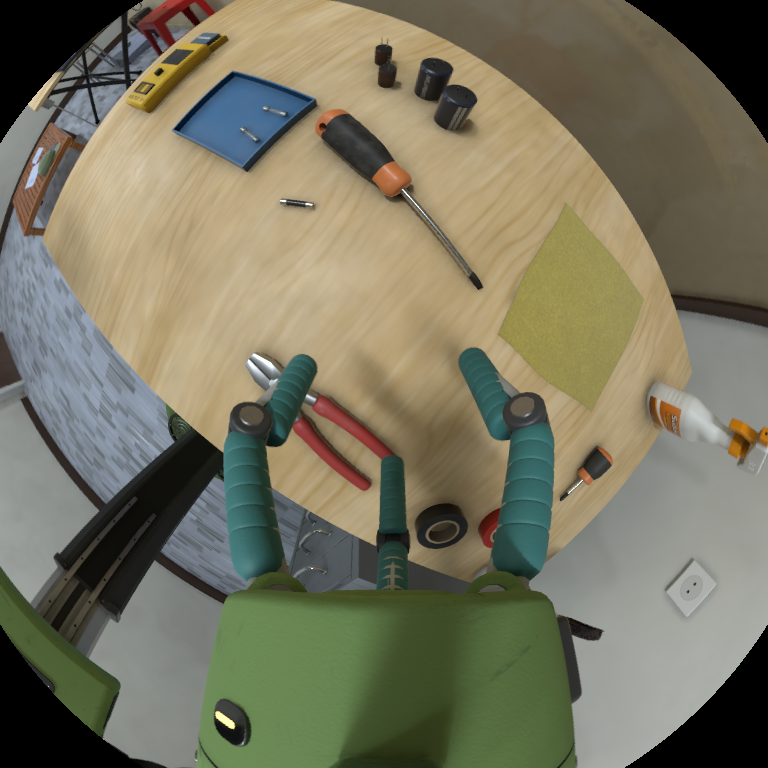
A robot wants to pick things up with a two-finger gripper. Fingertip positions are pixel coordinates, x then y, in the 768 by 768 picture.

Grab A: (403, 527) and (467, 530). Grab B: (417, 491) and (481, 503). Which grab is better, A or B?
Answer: A

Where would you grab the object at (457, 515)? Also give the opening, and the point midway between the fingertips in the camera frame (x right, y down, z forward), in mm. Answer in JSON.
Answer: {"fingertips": [[407, 533], [472, 511]], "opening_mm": 84, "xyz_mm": [68, 168, 295]}

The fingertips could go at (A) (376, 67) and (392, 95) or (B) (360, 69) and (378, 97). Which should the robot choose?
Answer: A

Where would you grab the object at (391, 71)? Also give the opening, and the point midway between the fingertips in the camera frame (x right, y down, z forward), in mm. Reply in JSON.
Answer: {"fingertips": [[373, 86], [398, 73]], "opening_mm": 37, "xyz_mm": [2, -307, 151]}

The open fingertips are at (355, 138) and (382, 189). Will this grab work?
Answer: No

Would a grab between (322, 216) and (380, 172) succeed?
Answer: No

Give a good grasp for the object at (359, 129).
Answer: [[362, 189], [391, 146]]

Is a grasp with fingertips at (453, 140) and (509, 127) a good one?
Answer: No

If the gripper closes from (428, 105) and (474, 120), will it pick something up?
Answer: Yes

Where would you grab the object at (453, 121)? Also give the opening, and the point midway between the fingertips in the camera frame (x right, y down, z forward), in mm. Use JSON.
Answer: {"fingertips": [[426, 101], [477, 122]], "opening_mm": 52, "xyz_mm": [64, -254, 158]}

